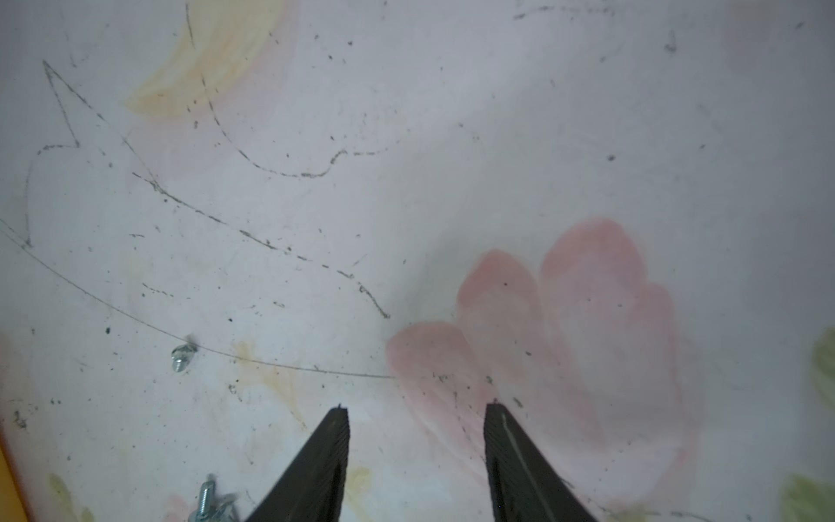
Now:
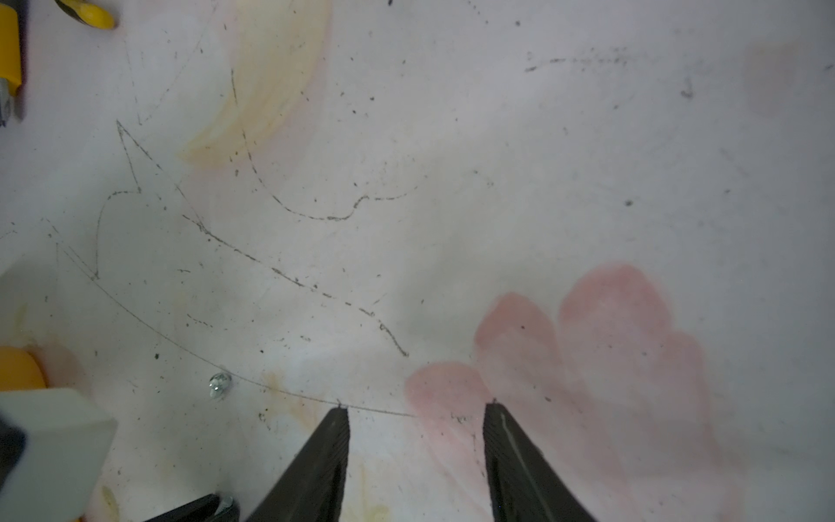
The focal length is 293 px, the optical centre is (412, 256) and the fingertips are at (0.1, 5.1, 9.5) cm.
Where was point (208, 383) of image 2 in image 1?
[170, 357]
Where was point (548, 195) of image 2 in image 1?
[533, 150]
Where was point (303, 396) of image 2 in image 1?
[277, 365]
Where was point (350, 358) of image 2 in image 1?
[328, 323]
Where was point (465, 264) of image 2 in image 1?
[449, 222]
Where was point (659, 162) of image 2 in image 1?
[640, 116]
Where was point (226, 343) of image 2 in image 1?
[190, 313]
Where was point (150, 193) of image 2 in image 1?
[91, 148]
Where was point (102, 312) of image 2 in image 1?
[37, 284]
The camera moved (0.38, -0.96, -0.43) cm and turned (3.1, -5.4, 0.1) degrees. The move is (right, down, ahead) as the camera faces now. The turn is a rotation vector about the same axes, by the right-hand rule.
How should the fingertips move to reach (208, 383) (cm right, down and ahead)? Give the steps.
Same point in image 1: (170, 357)
Lens distortion: small, but non-square pixels can throw off triangulation
Estimated depth ≈ 17.5 cm
Right of the camera ≈ -12.2 cm
Down from the camera ≈ 7.1 cm
From the fingertips = (right, down, depth) - fingertips = (-12.2, 7.1, 17.5) - (0.1, 5.1, 9.5) = (-12.3, 2.0, 8.0) cm
Between the fingers? no
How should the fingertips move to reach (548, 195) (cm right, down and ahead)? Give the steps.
Same point in image 1: (533, 150)
Lens distortion: small
Corrected for the turn = (533, 150) rotated by (-3.1, 5.4, -0.1) degrees = (564, 163)
Parallax in y = 163 - 195 = -32 px
Pixels from centre = 163 - 256 = -93 px
Depth = (focal length * move down - pixels from centre * move ahead) / parallax = (293 * (-0.96) - (-93) * (-0.43)) / (-32) = (-281.28 - 39.99) / (-32) = -321.27 / (-32) = 10.0 cm
Right of the camera ≈ 4.6 cm
Down from the camera ≈ -1.9 cm
From the fingertips = (right, down, depth) - fingertips = (4.6, -1.9, 10.0) - (0.1, 5.1, 9.5) = (4.5, -7.0, 0.5) cm
Between the fingers? no
